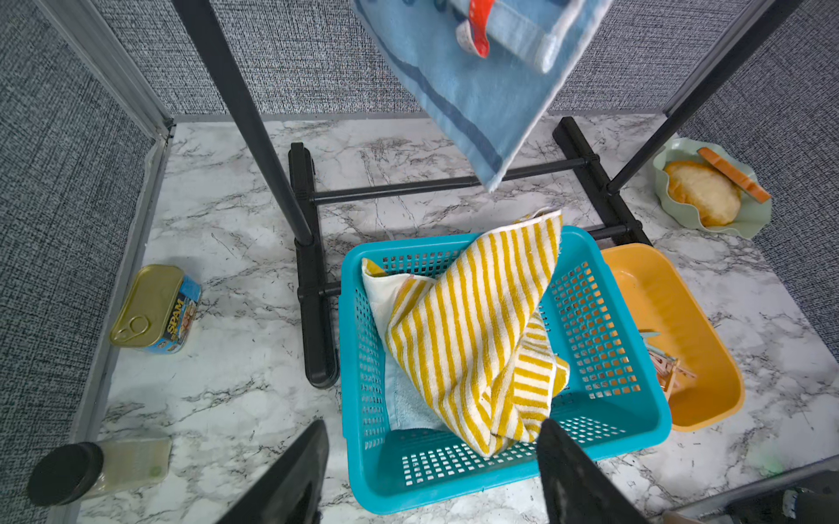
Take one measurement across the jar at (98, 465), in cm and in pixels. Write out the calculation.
Physical size ≈ 4.3 cm
Edge pixels: (93, 443), (105, 494)
Apparent size = √((105 − 93)² + (494 − 443)²) = 52 px
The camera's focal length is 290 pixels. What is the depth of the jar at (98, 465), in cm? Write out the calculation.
Distance from the camera = focal length × physical size ÷ apparent size = 290 × 4.3 ÷ 52 = 24.0 cm
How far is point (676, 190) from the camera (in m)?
0.56
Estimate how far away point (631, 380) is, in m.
0.35
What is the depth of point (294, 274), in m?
0.43
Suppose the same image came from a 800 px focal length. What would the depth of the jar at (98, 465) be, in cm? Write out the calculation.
Distance from the camera = focal length × physical size ÷ apparent size = 800 × 4.3 ÷ 52 = 66.2 cm
